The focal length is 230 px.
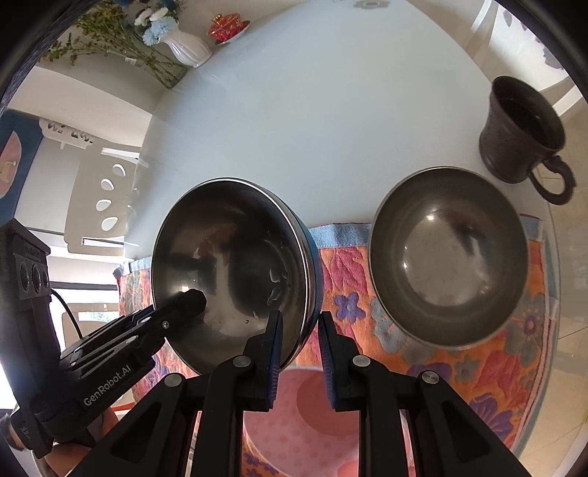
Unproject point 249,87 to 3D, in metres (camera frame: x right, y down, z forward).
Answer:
(-0.081, -0.302, 0.306)

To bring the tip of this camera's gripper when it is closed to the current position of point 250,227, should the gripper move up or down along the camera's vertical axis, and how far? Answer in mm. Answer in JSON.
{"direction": "up", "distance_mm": 58}

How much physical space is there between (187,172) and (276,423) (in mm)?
393

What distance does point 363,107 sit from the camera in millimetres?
215

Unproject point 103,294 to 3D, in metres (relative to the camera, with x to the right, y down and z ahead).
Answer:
(-0.534, 0.094, 0.453)

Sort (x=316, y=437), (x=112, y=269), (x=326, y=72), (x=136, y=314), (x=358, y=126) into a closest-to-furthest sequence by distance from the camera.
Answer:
(x=136, y=314) < (x=316, y=437) < (x=358, y=126) < (x=326, y=72) < (x=112, y=269)

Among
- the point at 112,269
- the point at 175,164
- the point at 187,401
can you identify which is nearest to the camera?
the point at 187,401

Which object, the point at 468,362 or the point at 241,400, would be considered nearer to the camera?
the point at 241,400

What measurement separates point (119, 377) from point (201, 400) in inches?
1.74

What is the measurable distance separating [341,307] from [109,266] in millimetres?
614

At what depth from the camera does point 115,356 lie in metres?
0.072

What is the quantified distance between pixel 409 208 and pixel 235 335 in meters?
0.153

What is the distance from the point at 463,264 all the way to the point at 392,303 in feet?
0.225

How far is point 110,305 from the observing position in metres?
0.469

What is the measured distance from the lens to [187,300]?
14.2 cm

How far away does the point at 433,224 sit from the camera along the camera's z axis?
0.140 m

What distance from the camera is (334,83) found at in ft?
0.771

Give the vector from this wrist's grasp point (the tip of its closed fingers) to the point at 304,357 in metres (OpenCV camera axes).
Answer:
(0.007, 0.061, 0.082)

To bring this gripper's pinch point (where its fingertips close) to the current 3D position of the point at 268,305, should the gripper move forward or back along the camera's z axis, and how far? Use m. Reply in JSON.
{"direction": "forward", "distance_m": 0.029}

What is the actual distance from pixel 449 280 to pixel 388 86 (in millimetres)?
241

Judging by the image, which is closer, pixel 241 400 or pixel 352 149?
pixel 241 400

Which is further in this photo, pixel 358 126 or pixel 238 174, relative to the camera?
pixel 238 174

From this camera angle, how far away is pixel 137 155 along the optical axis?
1.763 feet

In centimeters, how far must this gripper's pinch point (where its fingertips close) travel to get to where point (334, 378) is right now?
5.9

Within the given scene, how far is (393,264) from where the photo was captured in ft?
0.465

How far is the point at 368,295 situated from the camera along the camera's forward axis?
19.1 centimetres

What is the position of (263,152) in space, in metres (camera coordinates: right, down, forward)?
(-0.042, -0.140, 0.268)
